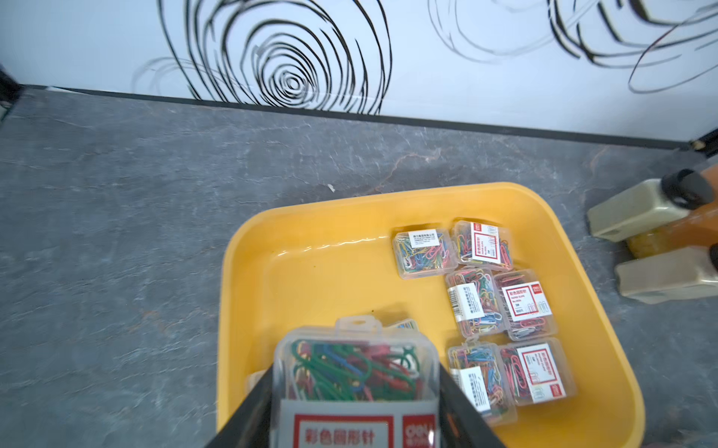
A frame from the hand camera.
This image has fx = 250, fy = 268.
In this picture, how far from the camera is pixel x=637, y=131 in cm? 45.5 cm.
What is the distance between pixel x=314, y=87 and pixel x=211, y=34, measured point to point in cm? 14.7 cm.
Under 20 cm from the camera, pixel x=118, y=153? No.
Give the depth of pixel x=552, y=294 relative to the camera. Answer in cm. 28.6 cm.
